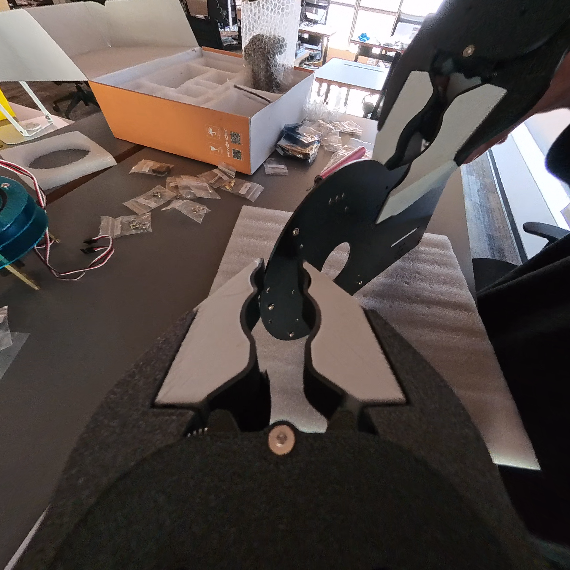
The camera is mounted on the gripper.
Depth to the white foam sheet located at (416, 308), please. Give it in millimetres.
276 millimeters
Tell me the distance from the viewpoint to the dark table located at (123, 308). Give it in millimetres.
250 millimeters
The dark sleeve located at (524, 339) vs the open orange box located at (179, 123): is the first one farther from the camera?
no
